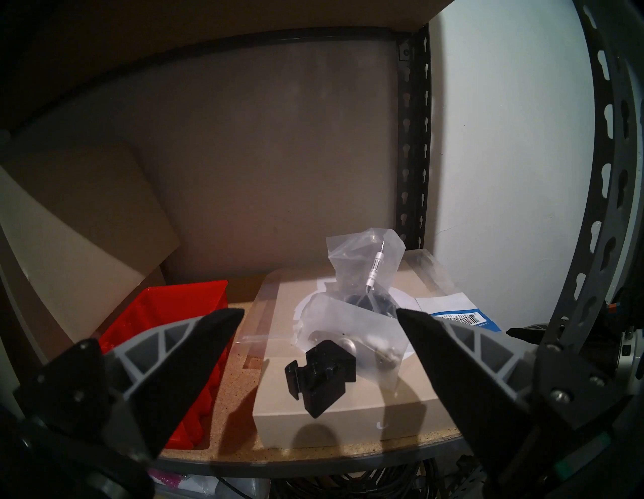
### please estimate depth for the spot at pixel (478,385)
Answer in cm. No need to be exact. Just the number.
6

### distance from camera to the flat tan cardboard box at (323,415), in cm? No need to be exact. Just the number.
15

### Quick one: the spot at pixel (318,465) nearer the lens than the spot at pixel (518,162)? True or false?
true

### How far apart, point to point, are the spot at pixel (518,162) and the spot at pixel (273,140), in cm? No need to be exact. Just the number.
45

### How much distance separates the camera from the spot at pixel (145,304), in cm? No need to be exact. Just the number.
25

